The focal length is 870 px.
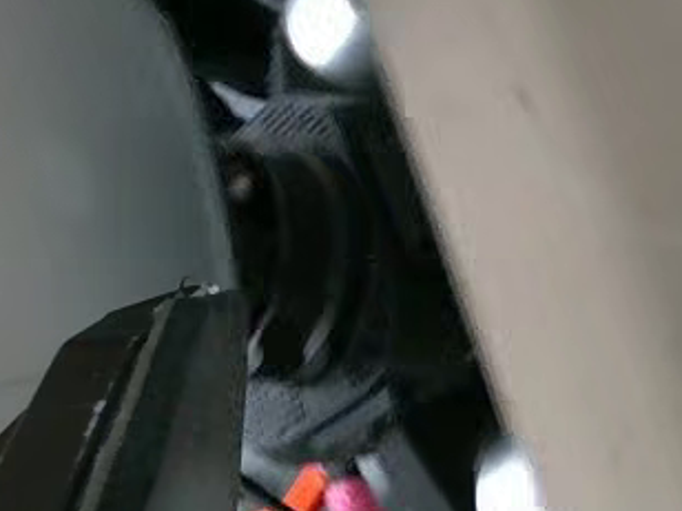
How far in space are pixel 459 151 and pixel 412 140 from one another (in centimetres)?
1.4

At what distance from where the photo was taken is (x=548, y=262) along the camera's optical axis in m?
0.140

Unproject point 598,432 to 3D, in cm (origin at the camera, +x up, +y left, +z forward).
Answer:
(-2.6, -3.8, 12.5)

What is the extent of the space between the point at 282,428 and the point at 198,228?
0.465ft

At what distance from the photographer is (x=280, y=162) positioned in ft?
1.089

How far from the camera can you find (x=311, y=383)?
1.116 feet

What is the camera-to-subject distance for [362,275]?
32.9 centimetres

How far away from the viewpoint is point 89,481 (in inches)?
2.49

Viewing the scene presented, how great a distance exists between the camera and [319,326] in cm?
32.6

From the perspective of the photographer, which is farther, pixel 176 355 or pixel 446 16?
pixel 446 16

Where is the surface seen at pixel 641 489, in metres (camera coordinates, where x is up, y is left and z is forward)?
(-0.033, -0.042, 0.118)

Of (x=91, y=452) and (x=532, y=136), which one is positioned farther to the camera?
(x=532, y=136)

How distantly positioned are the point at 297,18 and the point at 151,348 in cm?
30.9

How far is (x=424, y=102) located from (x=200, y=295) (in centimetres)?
9.3

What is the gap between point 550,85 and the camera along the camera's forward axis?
0.488 ft

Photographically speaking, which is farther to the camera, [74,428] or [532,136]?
[532,136]

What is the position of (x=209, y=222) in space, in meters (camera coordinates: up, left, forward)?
(0.009, 0.036, 0.244)

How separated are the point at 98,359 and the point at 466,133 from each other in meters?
0.103

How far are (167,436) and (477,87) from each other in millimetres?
112

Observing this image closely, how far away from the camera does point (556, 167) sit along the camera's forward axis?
0.144 meters

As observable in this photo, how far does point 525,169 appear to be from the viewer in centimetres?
14.9
